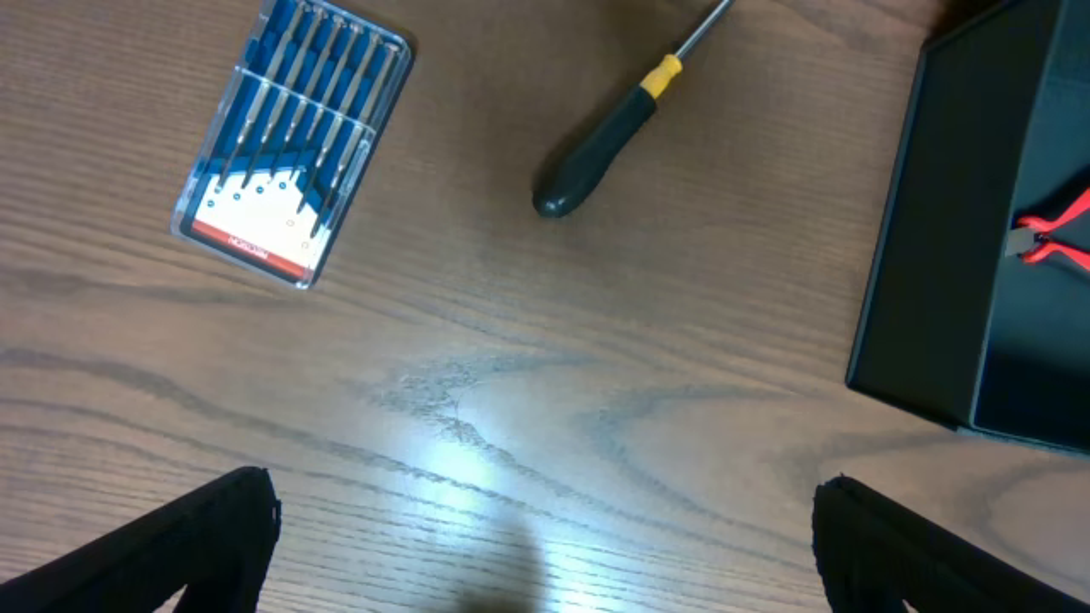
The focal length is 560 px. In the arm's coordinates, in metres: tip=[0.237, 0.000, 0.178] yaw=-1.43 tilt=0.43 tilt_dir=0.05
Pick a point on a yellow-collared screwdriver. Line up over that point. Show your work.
Yellow-collared screwdriver: pixel (573, 179)
Spot straight below the gripper: (531, 361)
Offset right in the image ~ 0.019 m
Offset up in the image ~ 0.089 m
Image right, in the arm's axes = (cos(yaw), sin(yaw)) = (cos(-1.43), sin(-1.43)) = (0.140, -0.990)
Image up, in the arm's axes = (-sin(yaw), cos(yaw)) = (0.990, 0.140)
Move = offset right * image right + offset up * image up = 0.019 * (0.140, -0.990) + 0.089 * (0.990, 0.140) = (0.091, -0.006) m
Goal = tip + move = (0.237, 0.000) + (0.091, -0.006) = (0.328, -0.006) m
Distance to move = sqrt(0.091**2 + (-0.006)**2) = 0.091 m
Lined up before the move (within 0.02 m)? 0.091 >= 0.02, so no
